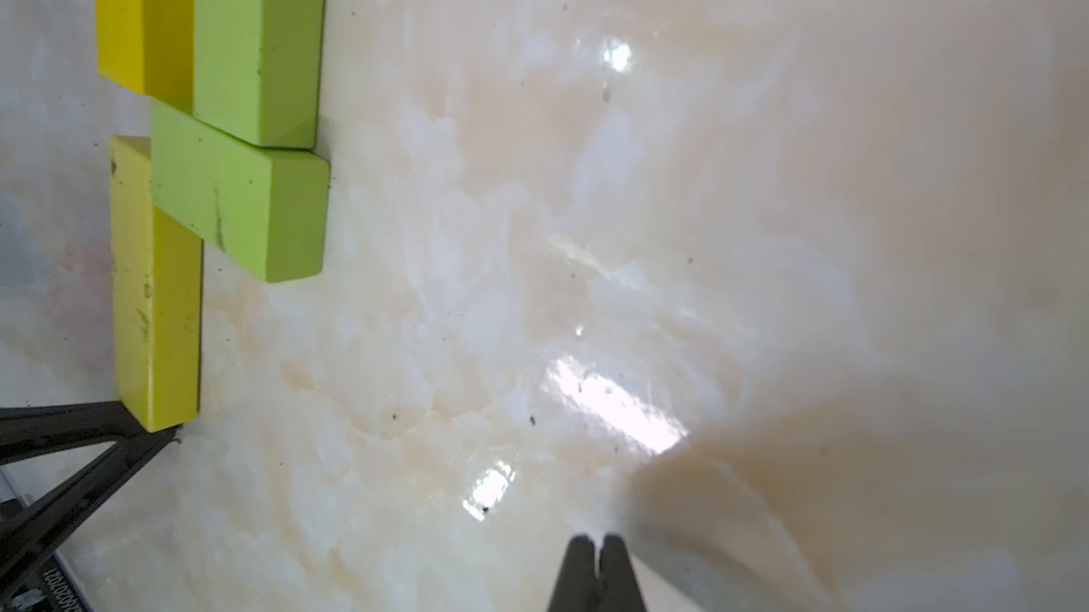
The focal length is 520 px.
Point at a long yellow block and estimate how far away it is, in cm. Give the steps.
Pixel: (154, 249)
Edge pixels: (113, 284), (201, 282)
Size in pixels = sqrt((201 - 113)^2 + (284 - 282)^2) = 88 px
Real size: about 2.9 cm
Depth = focal length * real size / size in pixels = 520 * 2.9 / 88 = 17.1 cm
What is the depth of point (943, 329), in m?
0.072
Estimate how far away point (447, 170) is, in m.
0.113
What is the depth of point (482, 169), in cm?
10.8
